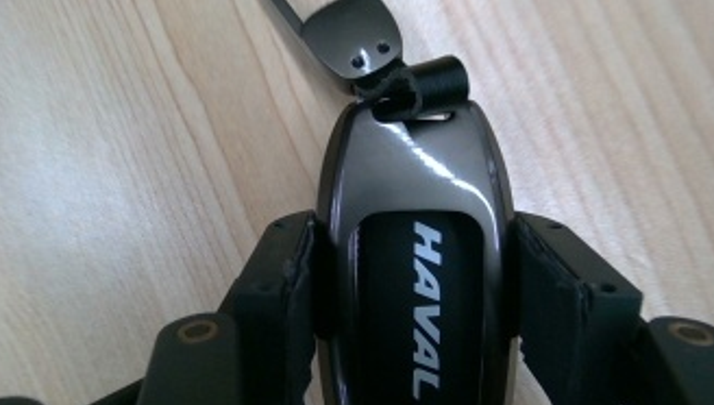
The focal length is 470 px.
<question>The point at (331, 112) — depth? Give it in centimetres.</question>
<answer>Around 12.1cm.</answer>
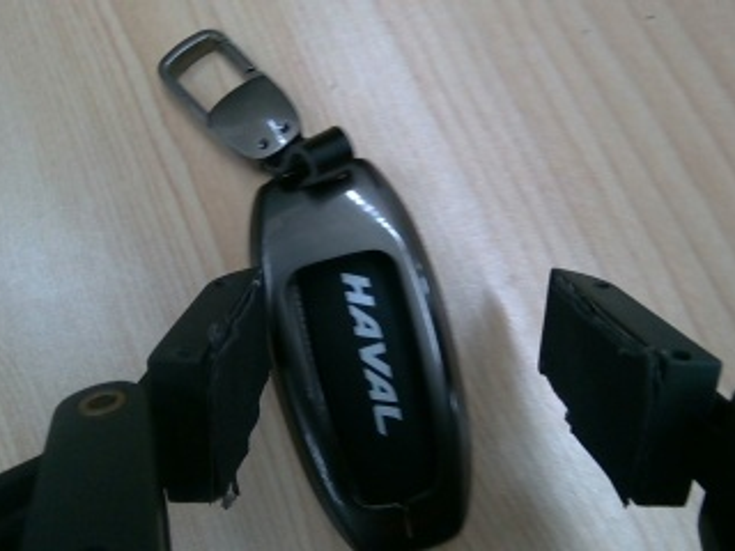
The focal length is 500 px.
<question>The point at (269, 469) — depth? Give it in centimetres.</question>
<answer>Around 12.1cm.</answer>
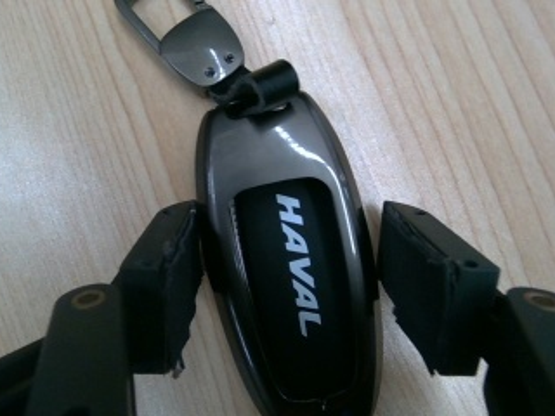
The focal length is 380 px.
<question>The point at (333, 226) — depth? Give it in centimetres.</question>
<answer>Around 9.5cm.</answer>
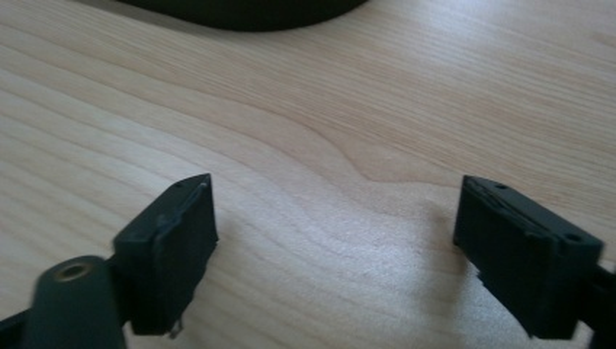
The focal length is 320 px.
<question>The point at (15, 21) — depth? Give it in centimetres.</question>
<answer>Around 15.4cm.</answer>
